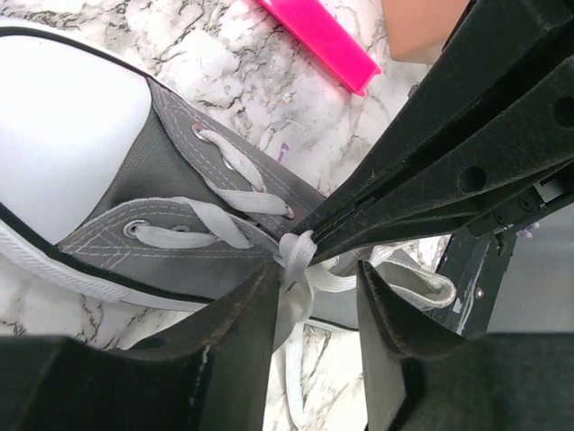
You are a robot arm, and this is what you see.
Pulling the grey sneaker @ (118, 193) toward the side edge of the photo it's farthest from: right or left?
right
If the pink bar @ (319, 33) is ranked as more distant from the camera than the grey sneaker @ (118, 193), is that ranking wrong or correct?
correct
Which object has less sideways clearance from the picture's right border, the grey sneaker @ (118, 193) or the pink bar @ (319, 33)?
the pink bar
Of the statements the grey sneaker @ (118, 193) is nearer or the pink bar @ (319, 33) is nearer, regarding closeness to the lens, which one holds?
the grey sneaker is nearer
